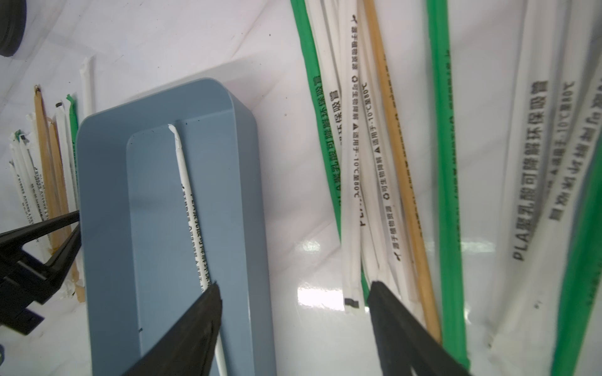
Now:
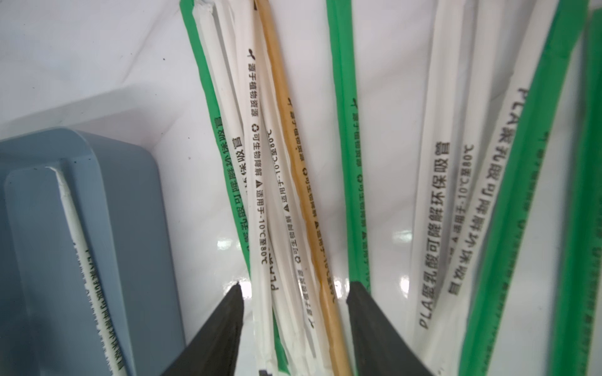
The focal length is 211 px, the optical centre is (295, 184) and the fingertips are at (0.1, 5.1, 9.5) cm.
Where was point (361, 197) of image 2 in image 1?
[453, 137]
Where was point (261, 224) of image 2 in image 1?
[355, 162]
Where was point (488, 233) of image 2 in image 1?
[593, 162]
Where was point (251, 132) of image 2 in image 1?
[351, 83]
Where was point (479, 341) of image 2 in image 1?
[583, 274]
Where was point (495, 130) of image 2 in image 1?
[599, 64]
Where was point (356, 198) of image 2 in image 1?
[447, 138]
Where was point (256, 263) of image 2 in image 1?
[347, 197]
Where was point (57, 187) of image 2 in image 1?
[174, 141]
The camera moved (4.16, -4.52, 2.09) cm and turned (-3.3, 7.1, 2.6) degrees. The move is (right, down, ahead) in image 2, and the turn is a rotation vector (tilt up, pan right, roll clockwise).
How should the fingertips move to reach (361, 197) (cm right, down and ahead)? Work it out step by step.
In image 1: (453, 137)
Lens distortion: small
Without the rotation = (453, 137) rotated by (3.3, -7.1, -2.6) degrees = (415, 122)
Parallax in y = 122 - 197 = -75 px
Pixels from centre = 122 - 184 = -62 px
Depth = (focal length · move down - pixels from centre · move ahead) / parallax = (211 · (-4.52) - (-62) · 2.09) / (-75) = (-953.72 - (-129.58)) / (-75) = -824.14 / (-75) = 11.0 cm
Right of the camera = (x - centre x) · depth / focal length = (361 - 295) · 11.0 / 211 = 3.4 cm
Down from the camera = (y - centre y) · depth / focal length = (197 - 184) · 11.0 / 211 = 0.7 cm
Offset = (right, down, depth) - fingertips = (3.4, 0.7, 11.0) - (0.1, 5.1, 9.5) = (3.3, -4.4, 1.5) cm
If I closed now, would that point be between the fingertips? no
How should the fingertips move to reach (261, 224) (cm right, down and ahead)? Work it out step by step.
In image 1: (355, 162)
Lens distortion: small
Without the rotation = (355, 162) rotated by (3.3, -7.1, -2.6) degrees = (327, 148)
Parallax in y = 148 - 224 = -76 px
Pixels from centre = 148 - 184 = -36 px
Depth = (focal length · move down - pixels from centre · move ahead) / parallax = (211 · (-4.52) - (-36) · 2.09) / (-76) = (-953.72 - (-75.24)) / (-76) = -878.48 / (-76) = 11.6 cm
Right of the camera = (x - centre x) · depth / focal length = (261 - 295) · 11.6 / 211 = -1.9 cm
Down from the camera = (y - centre y) · depth / focal length = (224 - 184) · 11.6 / 211 = 2.2 cm
Offset = (right, down, depth) - fingertips = (-1.9, 2.2, 11.6) - (0.1, 5.1, 9.5) = (-2.0, -2.9, 2.1) cm
If I closed now, would that point be between the fingertips? no
